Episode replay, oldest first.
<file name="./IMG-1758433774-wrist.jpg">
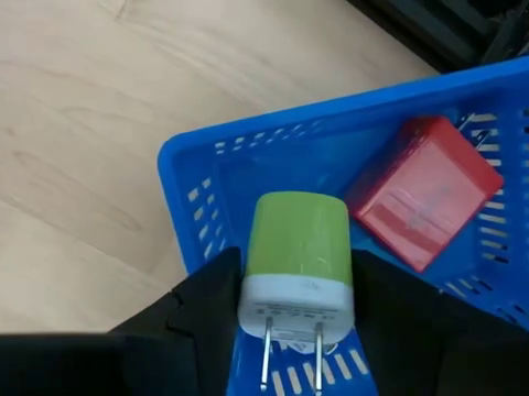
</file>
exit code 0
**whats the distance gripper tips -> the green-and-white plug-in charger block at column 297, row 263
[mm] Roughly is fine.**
The gap between the jaw tips and the green-and-white plug-in charger block at column 297, row 263 is about 25 millimeters.

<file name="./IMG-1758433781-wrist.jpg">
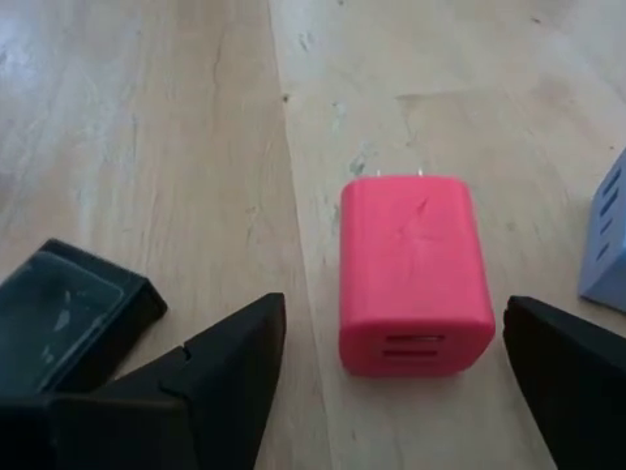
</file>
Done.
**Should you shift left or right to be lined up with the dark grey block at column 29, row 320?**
The lateral correction needed for the dark grey block at column 29, row 320 is to the left.

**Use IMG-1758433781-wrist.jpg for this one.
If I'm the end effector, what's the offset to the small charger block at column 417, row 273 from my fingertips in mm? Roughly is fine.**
Relative to the gripper's fingertips, the small charger block at column 417, row 273 is positioned 3 millimeters right, 19 millimeters up and 18 millimeters back.

